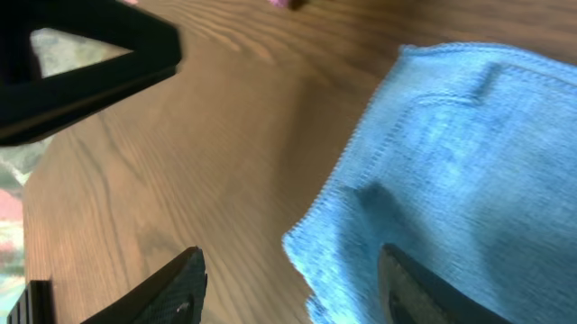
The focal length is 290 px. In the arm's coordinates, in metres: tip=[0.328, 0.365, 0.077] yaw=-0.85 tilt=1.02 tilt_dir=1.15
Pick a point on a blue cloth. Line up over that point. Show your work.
Blue cloth: at (452, 184)
Where the gripper would land: (344, 277)
Gap right in the image ≈ 0.049 m
Gap up in the image ≈ 0.035 m
Image right, in the arm's axes = (cos(yaw), sin(yaw)) = (cos(-0.85), sin(-0.85)) = (0.660, -0.751)
Image up, in the arm's axes = (-sin(yaw), cos(yaw)) = (0.751, 0.660)
Move = gap right * image right + gap up * image up = 0.049 * (0.660, -0.751) + 0.035 * (0.751, 0.660) = (0.059, -0.014) m
New position = tip + move = (0.328, 0.365) + (0.059, -0.014) = (0.387, 0.351) m
Distance to move = sqrt(0.059^2 + (-0.014)^2) = 0.061 m
Lined up before the move (within 0.02 m)? 0.061 >= 0.02, so no
